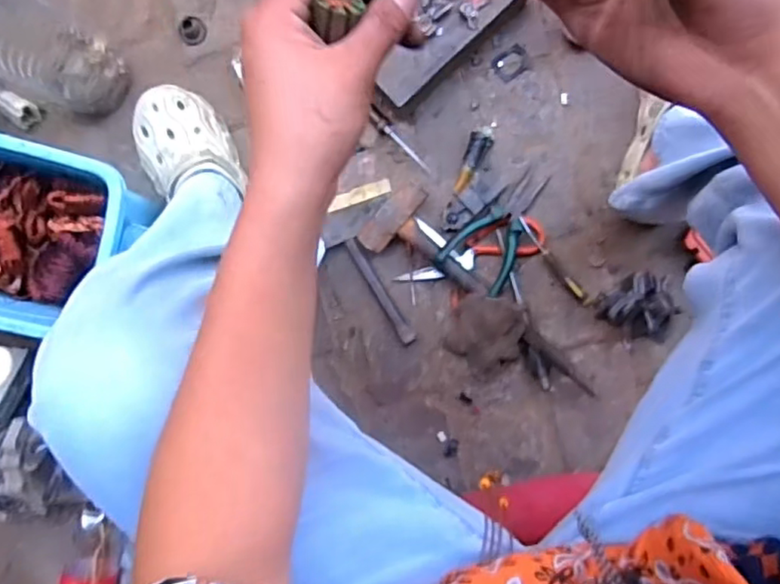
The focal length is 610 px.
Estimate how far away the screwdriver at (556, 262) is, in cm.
79.8
